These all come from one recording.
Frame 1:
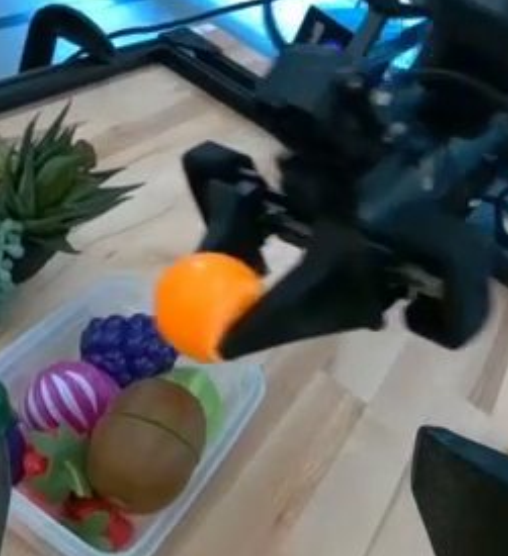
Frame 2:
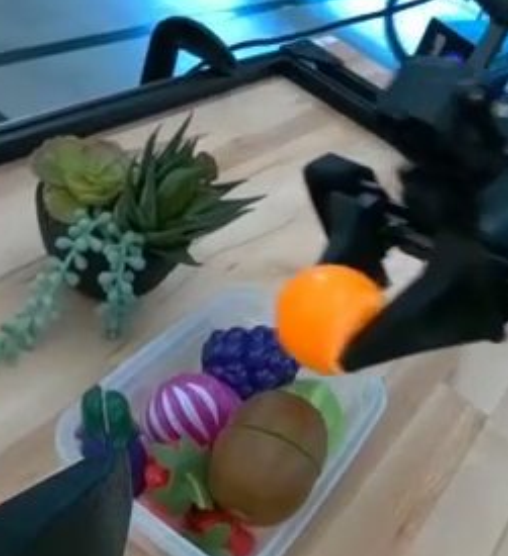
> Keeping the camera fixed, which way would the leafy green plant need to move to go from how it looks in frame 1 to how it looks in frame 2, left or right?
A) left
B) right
B
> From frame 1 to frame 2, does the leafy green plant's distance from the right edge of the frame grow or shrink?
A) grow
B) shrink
B
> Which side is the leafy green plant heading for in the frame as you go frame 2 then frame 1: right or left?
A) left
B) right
A
